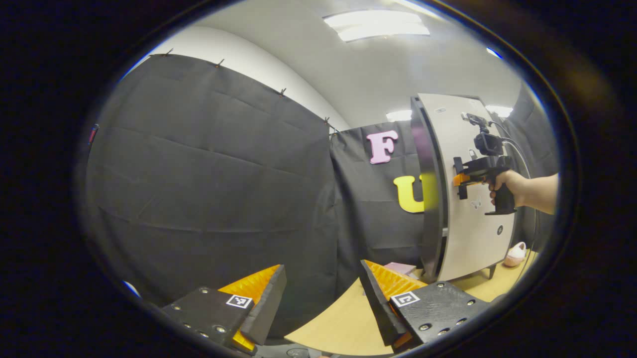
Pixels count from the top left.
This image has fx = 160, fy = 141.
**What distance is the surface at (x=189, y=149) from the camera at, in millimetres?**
462 millimetres

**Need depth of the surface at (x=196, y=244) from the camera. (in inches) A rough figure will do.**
16 inches

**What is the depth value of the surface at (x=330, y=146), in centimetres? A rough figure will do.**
144 centimetres

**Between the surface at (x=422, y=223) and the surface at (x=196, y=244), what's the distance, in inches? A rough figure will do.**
48 inches

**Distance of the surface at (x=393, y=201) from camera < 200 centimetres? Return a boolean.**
True

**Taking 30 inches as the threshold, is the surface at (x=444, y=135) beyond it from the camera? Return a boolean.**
False

